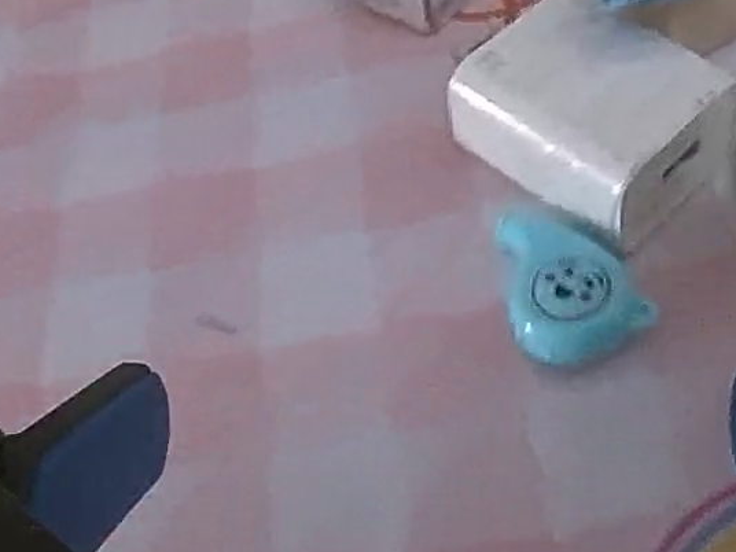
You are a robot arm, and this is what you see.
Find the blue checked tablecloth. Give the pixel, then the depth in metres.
I don't see any blue checked tablecloth in this image.
Let's figure out how wide the blue toy is. (Unit: metres)
0.026 m
